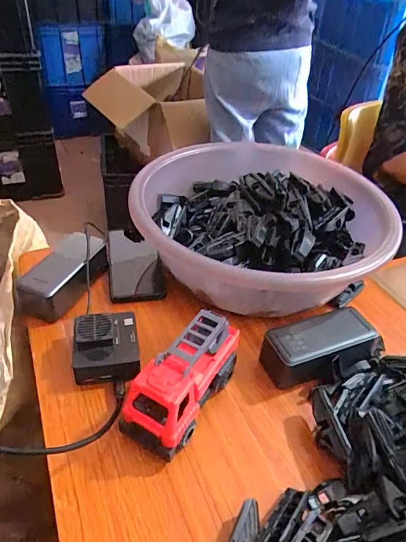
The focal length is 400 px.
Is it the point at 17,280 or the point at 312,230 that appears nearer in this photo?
the point at 17,280

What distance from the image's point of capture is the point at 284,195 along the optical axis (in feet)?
1.893

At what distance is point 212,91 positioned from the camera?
4.374 ft

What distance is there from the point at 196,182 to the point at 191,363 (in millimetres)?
388

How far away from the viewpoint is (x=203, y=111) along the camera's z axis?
1492mm

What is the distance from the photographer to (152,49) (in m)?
2.123

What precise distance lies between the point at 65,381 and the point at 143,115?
1.269 meters

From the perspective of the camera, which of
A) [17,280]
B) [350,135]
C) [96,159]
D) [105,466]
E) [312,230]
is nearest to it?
[105,466]

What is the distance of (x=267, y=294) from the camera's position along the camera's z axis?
18.44 inches

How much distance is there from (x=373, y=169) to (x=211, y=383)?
2.548ft

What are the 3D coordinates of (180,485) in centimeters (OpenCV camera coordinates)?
(-2.1, 19.7, 36.3)

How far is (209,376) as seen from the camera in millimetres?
396

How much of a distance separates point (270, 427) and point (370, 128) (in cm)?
91.2

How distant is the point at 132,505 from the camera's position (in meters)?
0.347

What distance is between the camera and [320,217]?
58.5 cm

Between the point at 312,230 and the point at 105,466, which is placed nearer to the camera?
the point at 105,466

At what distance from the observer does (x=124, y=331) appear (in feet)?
1.516

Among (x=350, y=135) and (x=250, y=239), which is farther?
(x=350, y=135)

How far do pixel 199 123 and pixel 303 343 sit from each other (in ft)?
4.299

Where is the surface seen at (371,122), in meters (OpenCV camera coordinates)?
(0.438, -0.385, 1.032)

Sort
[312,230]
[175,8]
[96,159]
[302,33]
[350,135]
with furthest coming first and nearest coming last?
[96,159] → [175,8] → [302,33] → [350,135] → [312,230]

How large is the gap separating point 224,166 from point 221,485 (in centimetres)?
49.5

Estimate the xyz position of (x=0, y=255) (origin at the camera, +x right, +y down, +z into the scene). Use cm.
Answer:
(-38.0, -2.9, 74.6)
